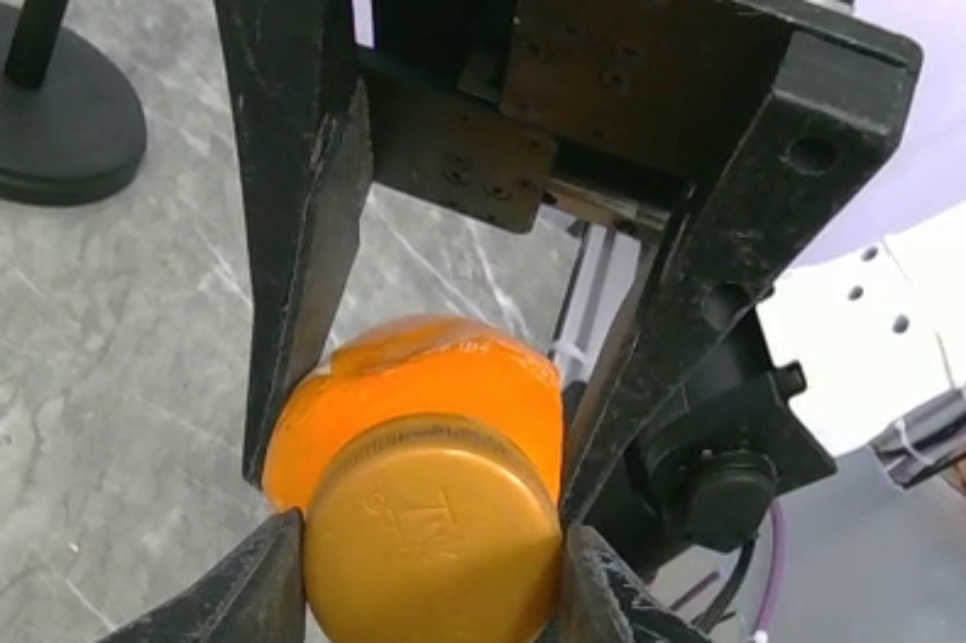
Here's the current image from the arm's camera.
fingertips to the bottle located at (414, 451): 0.8 in
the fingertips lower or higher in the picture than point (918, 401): lower
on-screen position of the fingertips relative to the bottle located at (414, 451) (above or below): below
